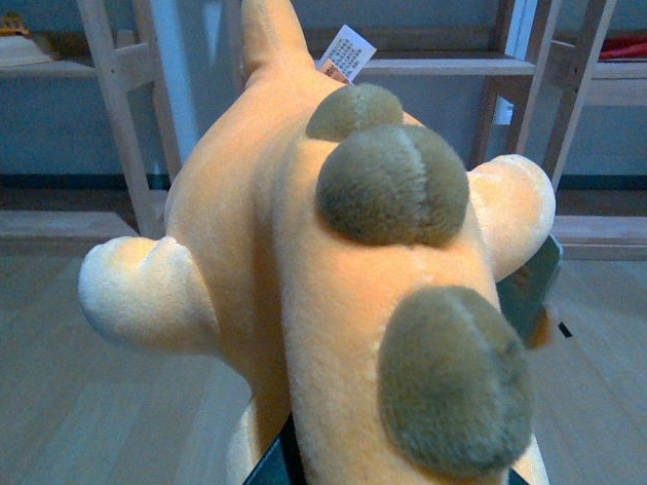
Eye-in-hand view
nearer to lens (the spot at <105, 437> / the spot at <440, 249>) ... The spot at <440, 249>.
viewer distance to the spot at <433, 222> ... 6 cm.
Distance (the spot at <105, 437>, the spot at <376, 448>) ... 78 cm.
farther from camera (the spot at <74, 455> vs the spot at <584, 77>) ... The spot at <584, 77>.
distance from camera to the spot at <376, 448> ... 5 cm.
